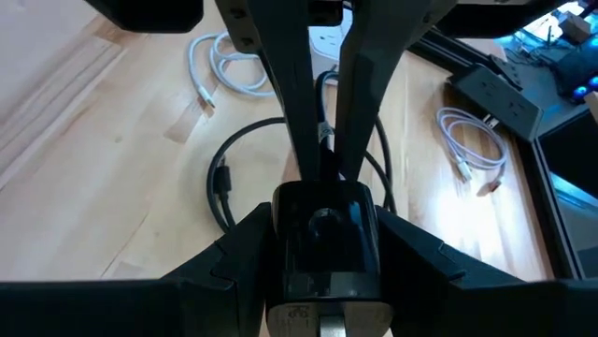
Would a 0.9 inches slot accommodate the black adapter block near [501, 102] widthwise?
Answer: no
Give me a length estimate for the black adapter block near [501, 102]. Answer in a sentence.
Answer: The real-world length of the black adapter block near [501, 102] comes to approximately 4.9 inches.
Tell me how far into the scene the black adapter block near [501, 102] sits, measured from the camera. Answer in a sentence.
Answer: Measured from the camera, the black adapter block near [501, 102] is 16.0 inches away.
